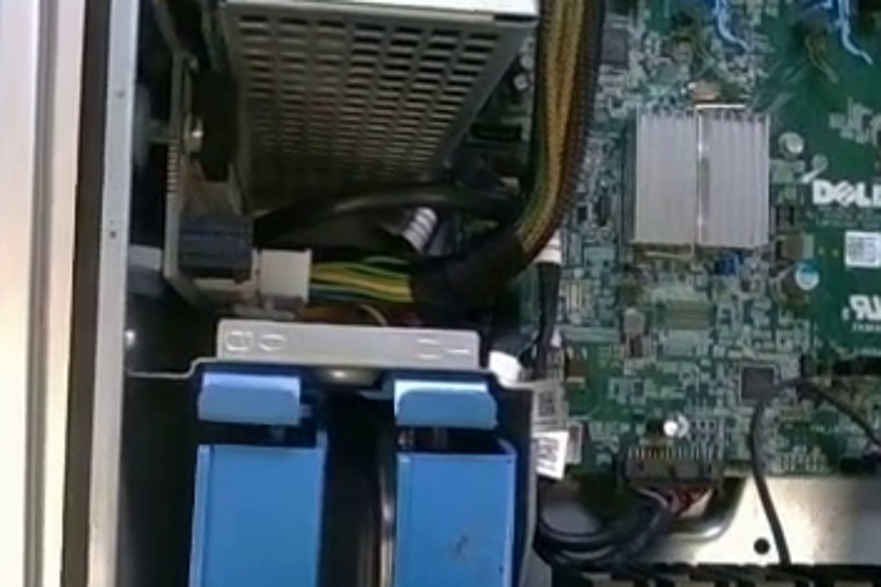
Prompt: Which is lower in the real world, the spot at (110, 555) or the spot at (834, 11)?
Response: the spot at (834, 11)

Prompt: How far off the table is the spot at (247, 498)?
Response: 6.2in

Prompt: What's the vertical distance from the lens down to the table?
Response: 12.6in

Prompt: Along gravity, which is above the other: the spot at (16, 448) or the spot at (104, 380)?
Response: the spot at (104, 380)

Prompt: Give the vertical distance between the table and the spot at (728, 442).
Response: 0.7in

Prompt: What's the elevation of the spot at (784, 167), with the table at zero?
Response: 0.6in

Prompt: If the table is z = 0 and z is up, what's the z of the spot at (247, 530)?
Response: 6.2in

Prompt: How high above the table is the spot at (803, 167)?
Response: 0.6in

